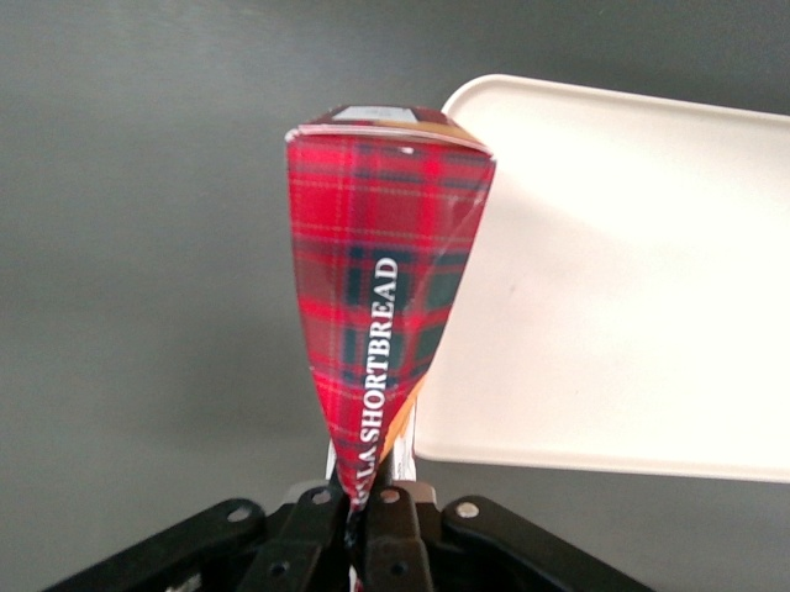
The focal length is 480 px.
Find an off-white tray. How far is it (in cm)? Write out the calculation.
Location: (615, 339)
Endpoints: (602, 469), (627, 95)
Apparent span = √((627 - 602)² + (469 - 95)²) = 375 px
True span ≈ 27.1 cm
Depth = focal length · true span / apparent span = 480 · 27.1 / 375 = 34.7 cm
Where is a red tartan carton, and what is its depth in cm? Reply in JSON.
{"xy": [390, 181], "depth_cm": 9.0}
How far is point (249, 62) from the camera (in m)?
0.270
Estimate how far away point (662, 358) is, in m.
0.346
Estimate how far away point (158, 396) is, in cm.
34.2
